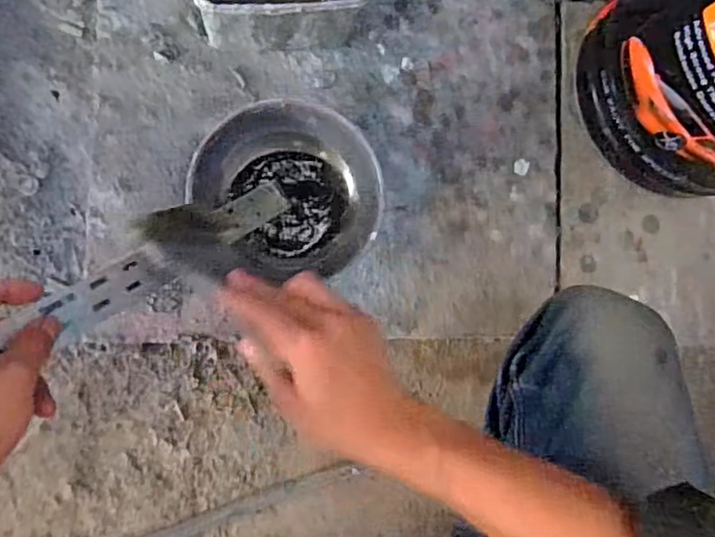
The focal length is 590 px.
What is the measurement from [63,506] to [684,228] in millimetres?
743

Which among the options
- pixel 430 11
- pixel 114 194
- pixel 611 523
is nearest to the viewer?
pixel 611 523

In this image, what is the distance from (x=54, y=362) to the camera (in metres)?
0.62

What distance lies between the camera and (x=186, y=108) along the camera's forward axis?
58.7cm

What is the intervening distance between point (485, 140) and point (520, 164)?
0.153 feet

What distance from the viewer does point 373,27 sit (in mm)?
622

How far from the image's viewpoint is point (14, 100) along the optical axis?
622 millimetres

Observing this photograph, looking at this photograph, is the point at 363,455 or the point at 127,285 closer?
the point at 363,455

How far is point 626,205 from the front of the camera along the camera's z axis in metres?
0.67

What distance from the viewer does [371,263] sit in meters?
0.61

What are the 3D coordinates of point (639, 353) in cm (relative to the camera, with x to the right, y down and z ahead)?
(21.4, 6.4, 45.0)

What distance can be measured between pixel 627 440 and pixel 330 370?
0.728ft

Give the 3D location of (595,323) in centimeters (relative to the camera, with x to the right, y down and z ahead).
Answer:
(18.2, 4.1, 45.2)

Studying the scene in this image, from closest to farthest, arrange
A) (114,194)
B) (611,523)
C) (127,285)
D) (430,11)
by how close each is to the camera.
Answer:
(611,523)
(127,285)
(114,194)
(430,11)

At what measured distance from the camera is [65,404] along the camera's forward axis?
62.9 cm

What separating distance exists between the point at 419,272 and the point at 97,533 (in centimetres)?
43.6

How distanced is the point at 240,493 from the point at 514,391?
0.35m

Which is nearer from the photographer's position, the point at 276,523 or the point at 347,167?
the point at 347,167

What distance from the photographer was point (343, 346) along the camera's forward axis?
36.7 cm

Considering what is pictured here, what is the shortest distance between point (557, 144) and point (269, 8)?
1.135 ft

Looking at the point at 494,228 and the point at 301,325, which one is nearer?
the point at 301,325

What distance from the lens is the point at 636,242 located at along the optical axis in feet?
2.20

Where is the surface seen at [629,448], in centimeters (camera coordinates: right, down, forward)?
(18.9, 12.5, 41.6)
